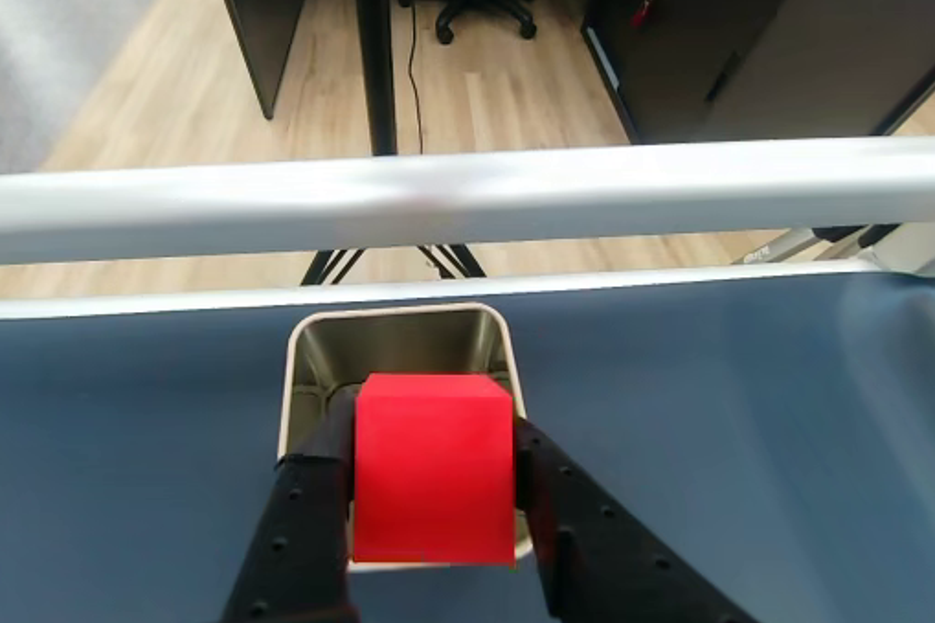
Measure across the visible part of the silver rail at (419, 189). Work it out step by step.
Real span ≈ 4.1 cm
Edge pixels: (418, 156), (422, 242)
Span in pixels = √((422 - 418)² + (242 - 156)²) = 86 px
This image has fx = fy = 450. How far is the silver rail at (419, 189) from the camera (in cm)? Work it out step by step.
Distance = focal length · real span / span in pixels = 450 · 4.1 / 86 = 21.5 cm
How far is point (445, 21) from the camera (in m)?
1.854
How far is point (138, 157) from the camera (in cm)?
161.5
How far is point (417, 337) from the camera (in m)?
0.187
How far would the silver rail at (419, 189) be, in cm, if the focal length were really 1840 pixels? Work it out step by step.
Distance = focal length · real span / span in pixels = 1840 · 4.1 / 86 = 87.7 cm
